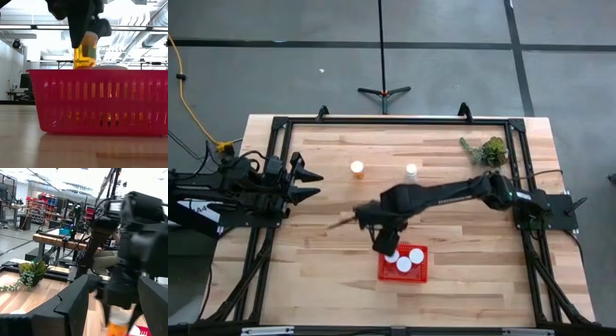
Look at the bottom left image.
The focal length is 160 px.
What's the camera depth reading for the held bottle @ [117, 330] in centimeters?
32.4 cm
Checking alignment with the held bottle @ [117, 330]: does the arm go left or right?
right
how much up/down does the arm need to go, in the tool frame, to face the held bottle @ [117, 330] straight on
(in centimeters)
down by 20.0 cm
